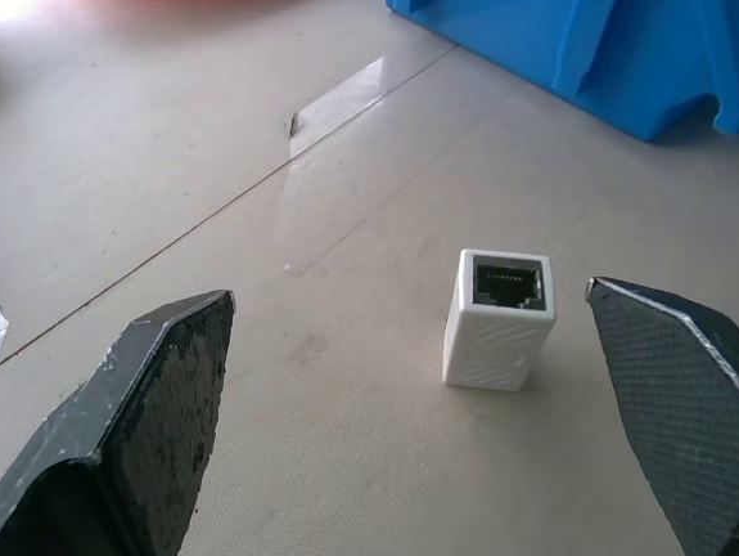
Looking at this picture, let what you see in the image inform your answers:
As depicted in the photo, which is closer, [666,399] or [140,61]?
[666,399]

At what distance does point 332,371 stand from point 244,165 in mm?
97

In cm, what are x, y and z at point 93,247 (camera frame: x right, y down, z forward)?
(-9.5, -1.0, 17.3)

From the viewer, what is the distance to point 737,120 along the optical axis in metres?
0.165

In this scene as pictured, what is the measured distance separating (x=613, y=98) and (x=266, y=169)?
0.458 ft

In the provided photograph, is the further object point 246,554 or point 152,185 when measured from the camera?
point 152,185

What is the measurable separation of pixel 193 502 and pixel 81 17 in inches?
11.59

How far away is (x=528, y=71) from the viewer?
8.83 inches

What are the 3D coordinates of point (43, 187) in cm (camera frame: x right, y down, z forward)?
(-12.5, -3.5, 19.2)

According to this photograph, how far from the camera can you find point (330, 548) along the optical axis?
11.6cm

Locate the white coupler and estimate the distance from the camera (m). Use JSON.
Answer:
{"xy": [499, 319], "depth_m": 0.118}

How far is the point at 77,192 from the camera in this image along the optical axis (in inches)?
7.49

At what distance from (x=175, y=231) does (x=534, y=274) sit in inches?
4.79

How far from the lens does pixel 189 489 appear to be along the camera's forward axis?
0.075 meters

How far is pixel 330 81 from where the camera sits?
236 millimetres

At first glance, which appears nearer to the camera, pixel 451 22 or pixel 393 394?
pixel 393 394

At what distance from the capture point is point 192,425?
7.7 centimetres

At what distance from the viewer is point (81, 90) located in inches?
9.11
